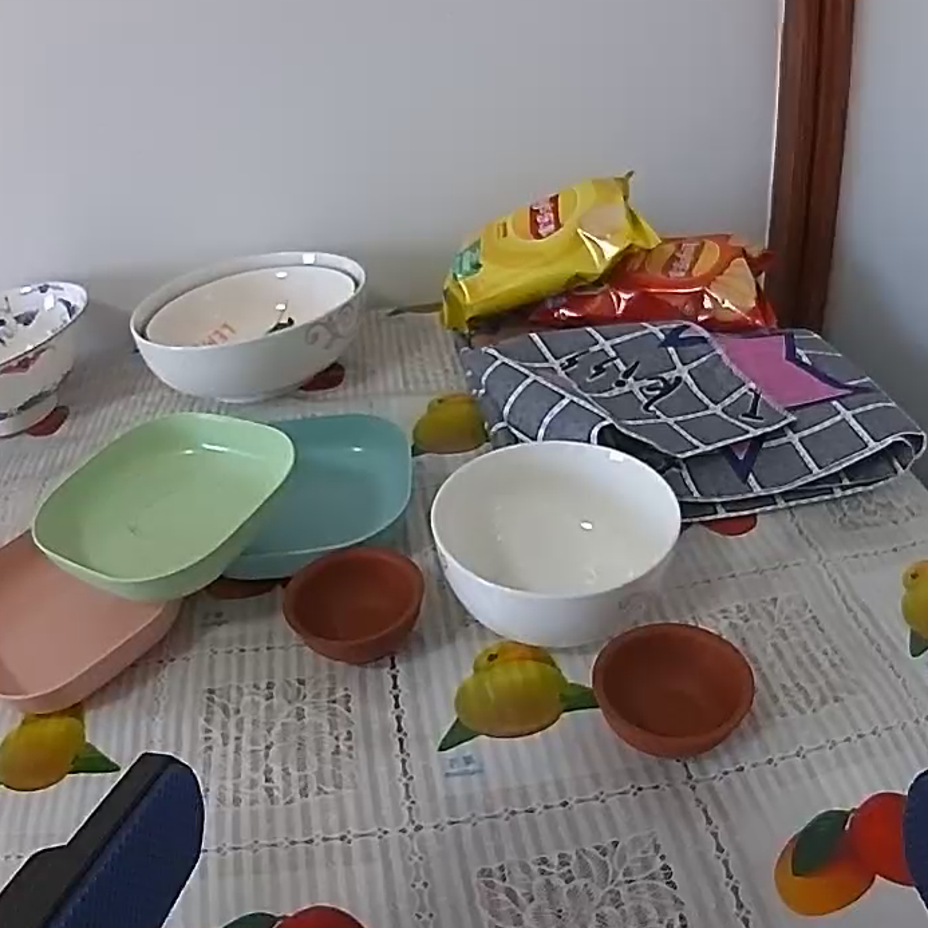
To look directly at the pale green plate at <147, 518>, should a person facing the camera head-on turn left or right?
right
Taking max over x of the image's centre point and the pale green plate at <147, 518>, which would be picked, the object or the centre?
the centre
